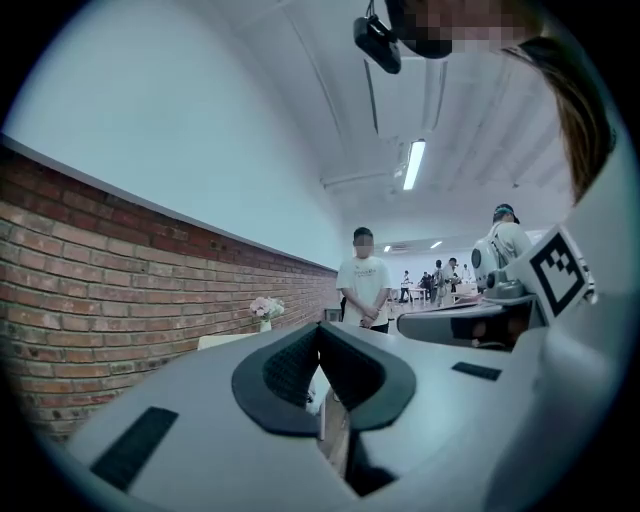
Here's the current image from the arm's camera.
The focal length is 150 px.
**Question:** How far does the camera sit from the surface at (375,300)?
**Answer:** It's 1.22 meters away.

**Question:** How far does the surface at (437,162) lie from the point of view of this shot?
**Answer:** 2.19 meters.

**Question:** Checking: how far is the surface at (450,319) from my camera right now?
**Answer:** I'd say 0.10 meters.

